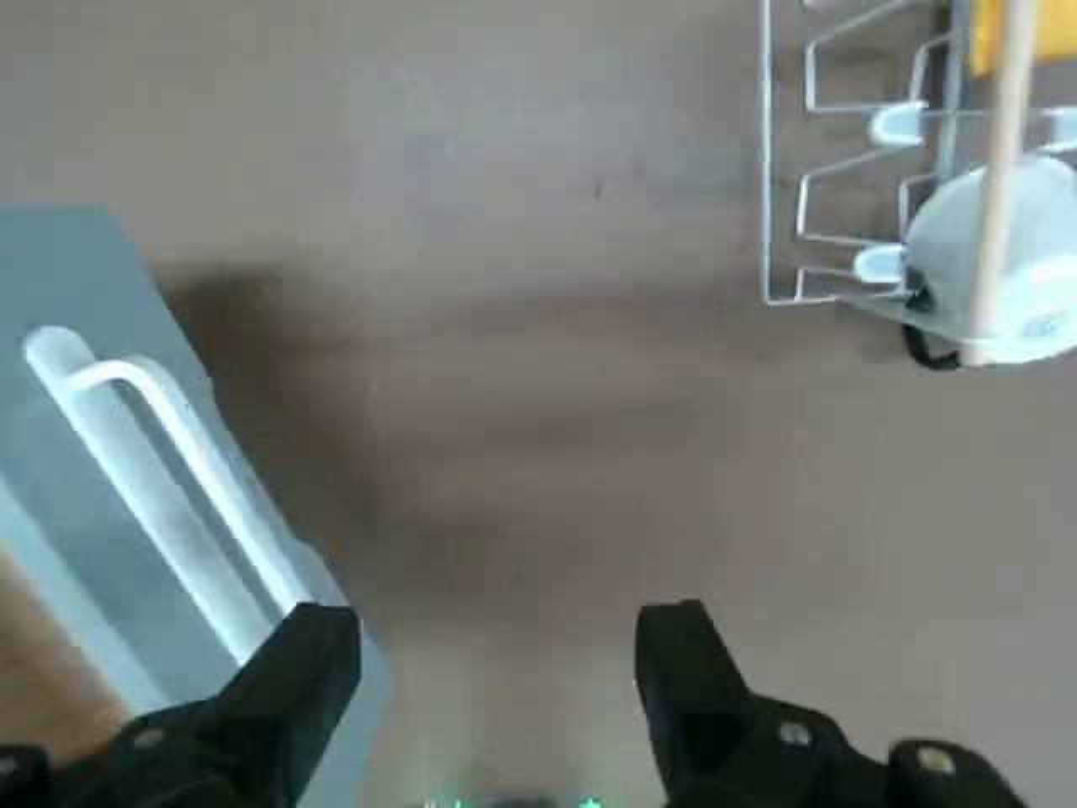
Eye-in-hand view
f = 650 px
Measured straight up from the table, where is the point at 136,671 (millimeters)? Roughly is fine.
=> 306 mm
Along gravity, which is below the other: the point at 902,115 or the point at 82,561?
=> The point at 902,115
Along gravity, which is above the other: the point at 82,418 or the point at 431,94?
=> The point at 82,418
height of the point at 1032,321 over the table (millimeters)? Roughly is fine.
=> 146 mm
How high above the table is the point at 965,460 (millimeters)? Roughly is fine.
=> 0 mm
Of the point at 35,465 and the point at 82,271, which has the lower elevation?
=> The point at 82,271
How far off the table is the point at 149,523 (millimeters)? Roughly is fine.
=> 264 mm
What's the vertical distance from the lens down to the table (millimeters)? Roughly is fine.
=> 505 mm
